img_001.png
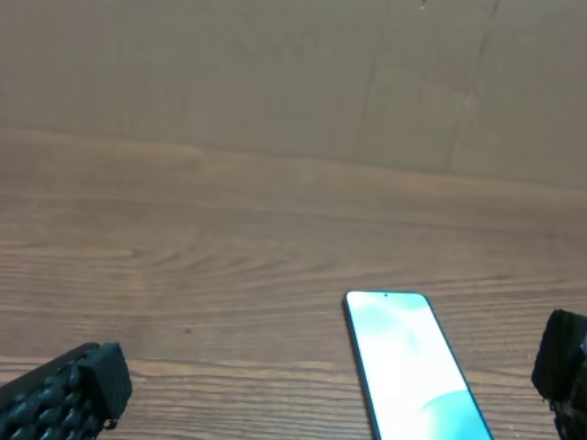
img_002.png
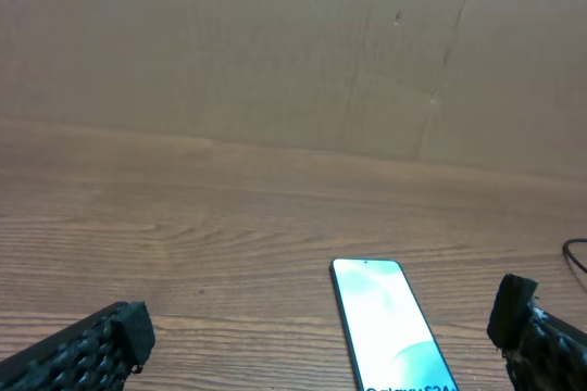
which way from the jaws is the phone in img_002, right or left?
right

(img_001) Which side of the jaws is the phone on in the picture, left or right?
right

